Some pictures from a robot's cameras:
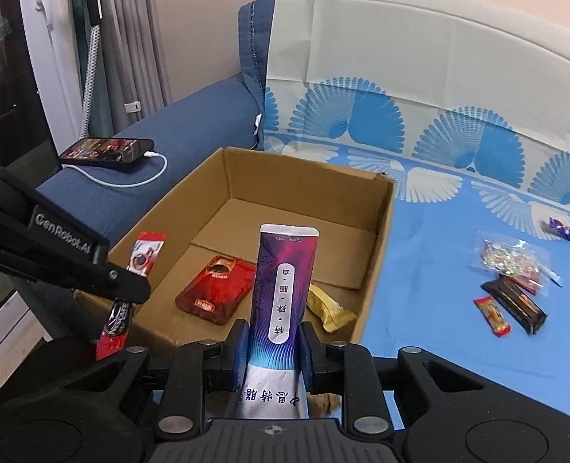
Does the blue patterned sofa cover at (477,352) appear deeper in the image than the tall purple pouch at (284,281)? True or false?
true
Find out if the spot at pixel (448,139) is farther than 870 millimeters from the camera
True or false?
false
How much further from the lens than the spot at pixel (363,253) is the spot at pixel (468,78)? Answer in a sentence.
The depth of the spot at pixel (468,78) minus the depth of the spot at pixel (363,253) comes out to 86 millimeters.
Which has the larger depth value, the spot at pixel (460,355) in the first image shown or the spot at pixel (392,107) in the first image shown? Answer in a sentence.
Given the spot at pixel (460,355) in the first image shown and the spot at pixel (392,107) in the first image shown, the farther one from the lens is the spot at pixel (392,107) in the first image shown.
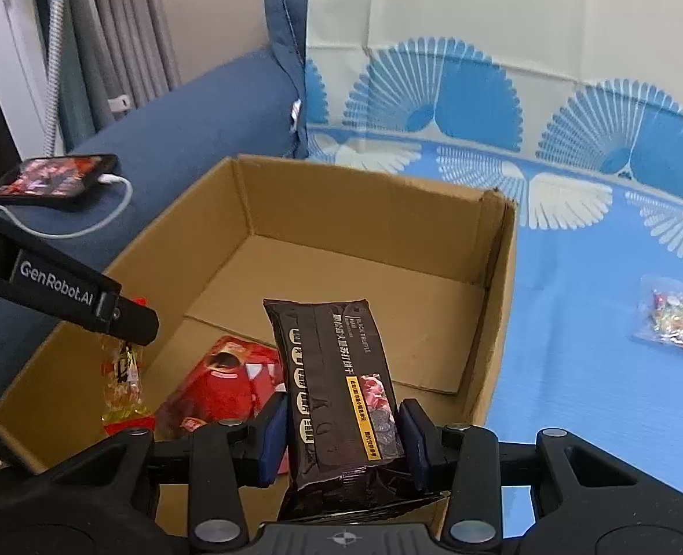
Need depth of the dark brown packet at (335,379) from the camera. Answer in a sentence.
From the viewpoint of this photo, the dark brown packet at (335,379) is 131 millimeters away.
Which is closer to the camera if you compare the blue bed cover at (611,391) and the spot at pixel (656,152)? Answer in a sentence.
Of the spot at pixel (656,152) and the blue bed cover at (611,391), the one nearer the lens is the blue bed cover at (611,391).
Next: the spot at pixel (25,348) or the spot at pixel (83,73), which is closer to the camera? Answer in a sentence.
Out of the spot at pixel (25,348) and the spot at pixel (83,73), closest to the camera is the spot at pixel (25,348).
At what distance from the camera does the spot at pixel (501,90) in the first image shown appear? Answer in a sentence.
From where the picture was taken, the spot at pixel (501,90) in the first image shown is about 545 millimeters away.
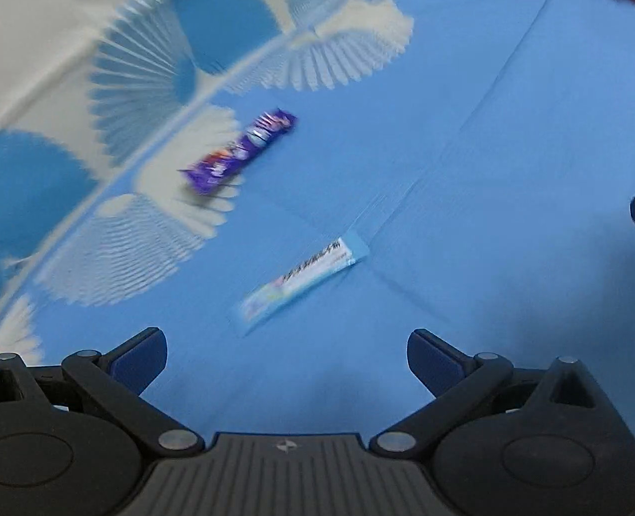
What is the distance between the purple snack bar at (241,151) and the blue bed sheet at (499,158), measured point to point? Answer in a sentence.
Measured in 3D, the distance from the purple snack bar at (241,151) to the blue bed sheet at (499,158) is 216 millimeters.
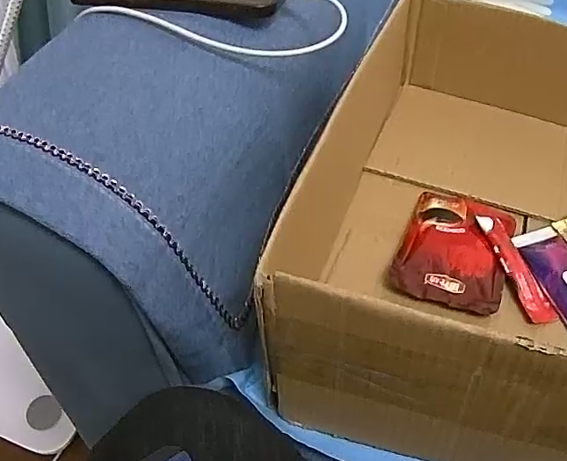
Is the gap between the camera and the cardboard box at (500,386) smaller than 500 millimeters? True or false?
true
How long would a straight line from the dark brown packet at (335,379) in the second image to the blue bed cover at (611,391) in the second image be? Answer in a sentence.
The dark brown packet at (335,379) in the second image and the blue bed cover at (611,391) in the second image are 317 millimeters apart.
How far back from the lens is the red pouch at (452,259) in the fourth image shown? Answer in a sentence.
The range from the camera to the red pouch at (452,259) in the fourth image shown is 453 millimeters.
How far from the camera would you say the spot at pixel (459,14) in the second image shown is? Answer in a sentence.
The spot at pixel (459,14) in the second image shown appears at a camera distance of 500 millimeters.
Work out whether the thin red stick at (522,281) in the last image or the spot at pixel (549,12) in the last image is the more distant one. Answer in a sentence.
When the thin red stick at (522,281) in the last image and the spot at pixel (549,12) in the last image are compared by camera distance, the farther is the spot at pixel (549,12) in the last image.
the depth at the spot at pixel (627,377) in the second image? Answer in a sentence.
Seen from the camera, the spot at pixel (627,377) in the second image lies at a depth of 330 millimeters.
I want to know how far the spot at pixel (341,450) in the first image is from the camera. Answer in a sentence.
The photo places the spot at pixel (341,450) in the first image at a depth of 49 millimeters.
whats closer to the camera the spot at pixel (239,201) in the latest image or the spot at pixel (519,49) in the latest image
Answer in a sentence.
Of the spot at pixel (239,201) in the latest image and the spot at pixel (519,49) in the latest image, the one in front from the camera's view is the spot at pixel (239,201) in the latest image.
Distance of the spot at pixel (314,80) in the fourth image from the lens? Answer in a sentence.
The spot at pixel (314,80) in the fourth image is at a depth of 487 millimeters.
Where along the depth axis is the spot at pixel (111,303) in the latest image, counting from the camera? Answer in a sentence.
By my estimate, the spot at pixel (111,303) in the latest image is 358 millimeters from the camera.
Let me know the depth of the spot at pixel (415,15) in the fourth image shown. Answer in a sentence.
The spot at pixel (415,15) in the fourth image shown has a depth from the camera of 552 millimeters.
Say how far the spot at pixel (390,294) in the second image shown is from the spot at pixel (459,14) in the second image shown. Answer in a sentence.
The distance separating the spot at pixel (390,294) in the second image shown and the spot at pixel (459,14) in the second image shown is roughly 406 millimeters.
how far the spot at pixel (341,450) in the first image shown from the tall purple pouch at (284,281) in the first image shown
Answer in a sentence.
The vector from the spot at pixel (341,450) in the first image shown to the tall purple pouch at (284,281) in the first image shown has a length of 76 millimeters.
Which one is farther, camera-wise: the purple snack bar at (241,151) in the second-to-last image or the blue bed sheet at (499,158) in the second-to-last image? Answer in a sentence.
Between the purple snack bar at (241,151) in the second-to-last image and the blue bed sheet at (499,158) in the second-to-last image, the more distant from the lens is the purple snack bar.
